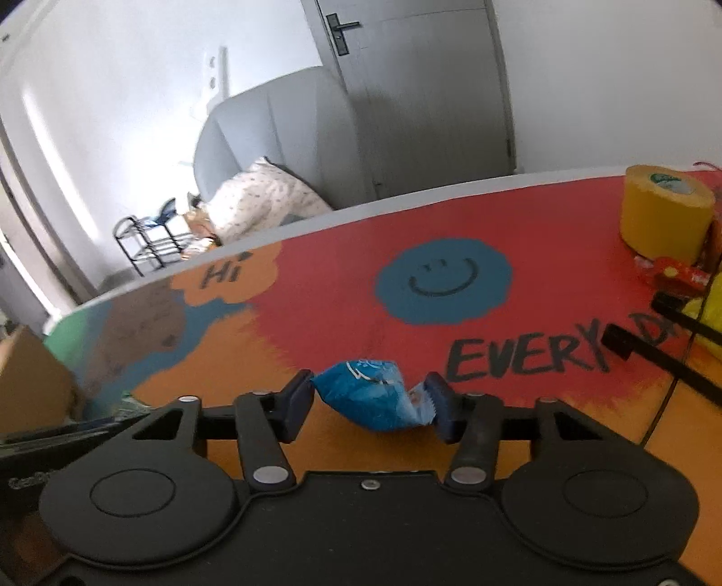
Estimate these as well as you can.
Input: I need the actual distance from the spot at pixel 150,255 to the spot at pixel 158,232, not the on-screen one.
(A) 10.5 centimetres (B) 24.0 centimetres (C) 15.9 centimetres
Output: (B) 24.0 centimetres
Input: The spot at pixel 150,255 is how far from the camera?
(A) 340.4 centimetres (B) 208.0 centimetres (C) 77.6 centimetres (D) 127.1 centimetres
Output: (B) 208.0 centimetres
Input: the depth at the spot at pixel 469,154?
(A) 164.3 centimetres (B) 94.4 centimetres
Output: (A) 164.3 centimetres
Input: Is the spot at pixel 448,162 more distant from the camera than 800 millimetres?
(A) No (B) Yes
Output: (B) Yes
